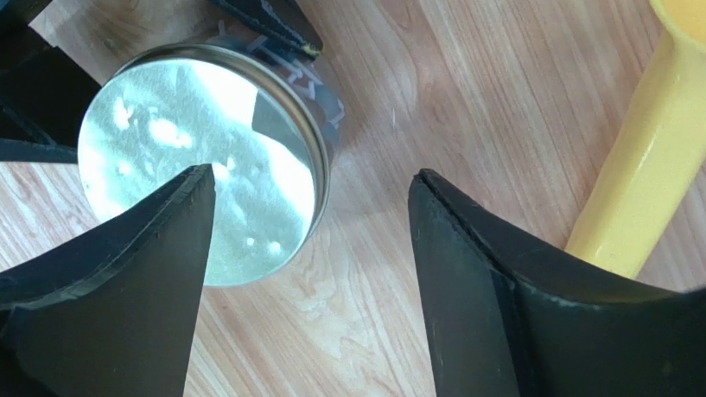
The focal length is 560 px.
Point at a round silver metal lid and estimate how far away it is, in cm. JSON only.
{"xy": [196, 106], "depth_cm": 16.9}
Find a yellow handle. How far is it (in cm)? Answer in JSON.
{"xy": [691, 83], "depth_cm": 16.5}
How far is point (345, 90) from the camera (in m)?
0.230
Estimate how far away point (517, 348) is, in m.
0.069
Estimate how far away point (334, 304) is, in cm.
26.5
